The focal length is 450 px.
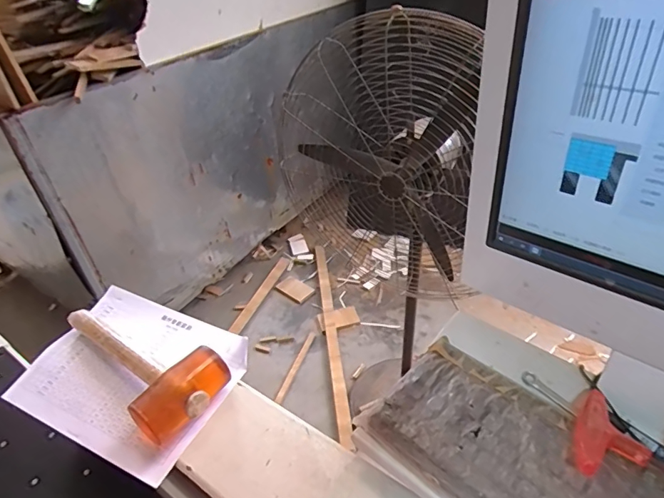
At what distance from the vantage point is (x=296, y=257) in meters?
2.556

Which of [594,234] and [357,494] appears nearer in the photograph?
[594,234]

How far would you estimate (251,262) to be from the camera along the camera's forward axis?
101.25 inches

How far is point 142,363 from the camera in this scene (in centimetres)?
57.2

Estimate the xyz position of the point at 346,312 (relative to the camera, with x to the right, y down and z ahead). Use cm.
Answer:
(7.3, 30.9, 218.5)

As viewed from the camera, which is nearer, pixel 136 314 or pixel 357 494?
pixel 357 494

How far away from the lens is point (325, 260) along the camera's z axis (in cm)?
250.7

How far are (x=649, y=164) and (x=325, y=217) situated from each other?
2.403 m

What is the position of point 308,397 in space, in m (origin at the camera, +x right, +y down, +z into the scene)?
(-0.098, 0.618, 1.859)

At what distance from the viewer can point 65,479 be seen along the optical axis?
24.55 inches

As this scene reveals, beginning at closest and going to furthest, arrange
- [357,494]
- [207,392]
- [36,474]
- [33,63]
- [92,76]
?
[357,494]
[207,392]
[36,474]
[92,76]
[33,63]

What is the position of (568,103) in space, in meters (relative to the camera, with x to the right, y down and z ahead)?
(0.192, -0.117, 0.363)

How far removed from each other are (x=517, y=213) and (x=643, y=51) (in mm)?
173

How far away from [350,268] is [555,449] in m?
2.046

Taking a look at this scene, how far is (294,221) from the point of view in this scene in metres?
2.717

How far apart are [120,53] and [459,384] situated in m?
1.775

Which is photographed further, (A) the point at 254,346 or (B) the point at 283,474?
(A) the point at 254,346

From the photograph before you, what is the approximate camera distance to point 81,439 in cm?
55.5

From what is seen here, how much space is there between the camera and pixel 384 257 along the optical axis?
2.418m

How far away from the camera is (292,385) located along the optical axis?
187.9cm

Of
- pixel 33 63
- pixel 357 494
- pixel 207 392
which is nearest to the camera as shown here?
pixel 357 494

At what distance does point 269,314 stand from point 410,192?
1444 millimetres

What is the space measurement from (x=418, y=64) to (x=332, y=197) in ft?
6.397
